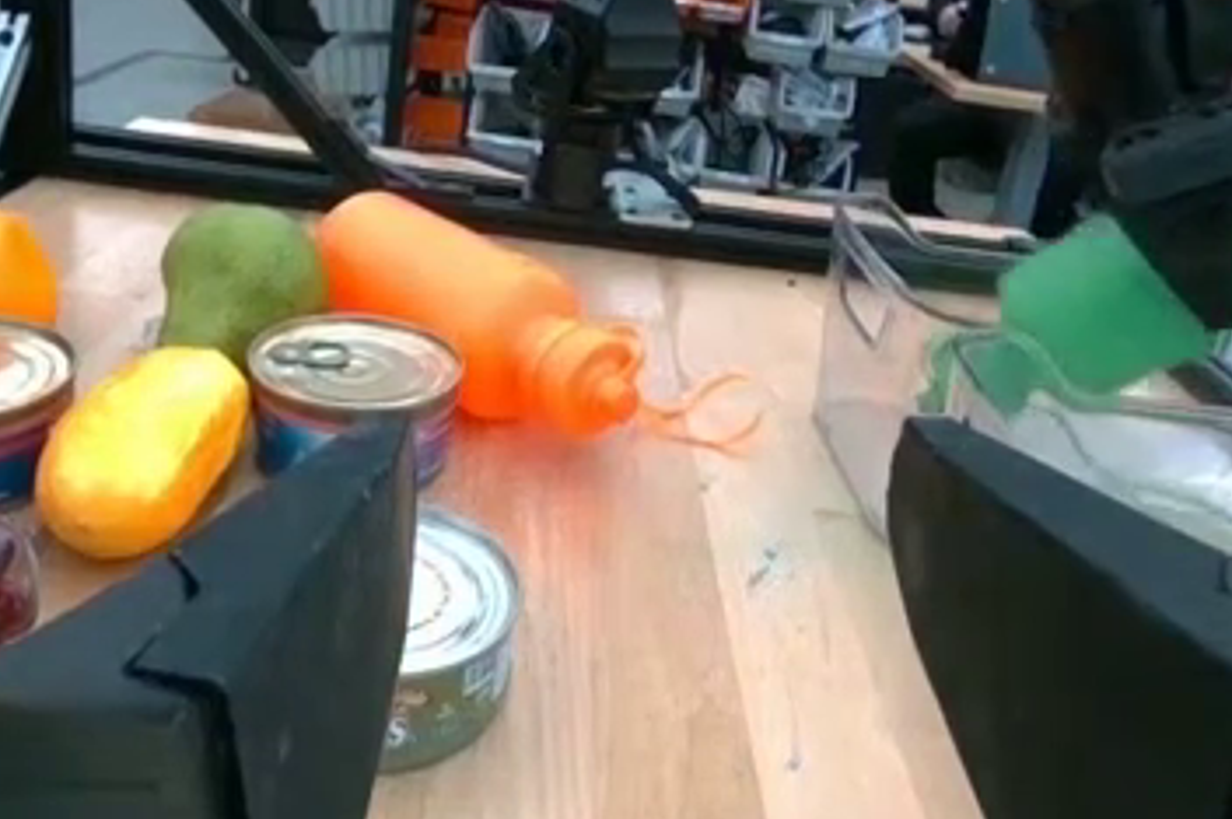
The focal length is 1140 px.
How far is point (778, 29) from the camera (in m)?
2.473
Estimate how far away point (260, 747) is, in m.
0.065
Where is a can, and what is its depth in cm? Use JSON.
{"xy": [341, 369], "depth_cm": 44.3}
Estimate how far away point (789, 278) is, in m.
0.746
